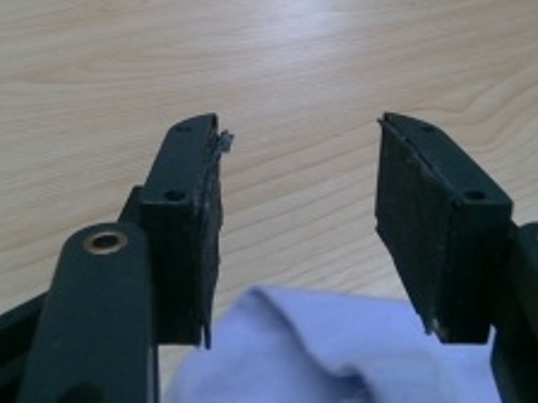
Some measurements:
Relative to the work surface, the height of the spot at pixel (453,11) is 0 mm.
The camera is 207 mm above the work surface.
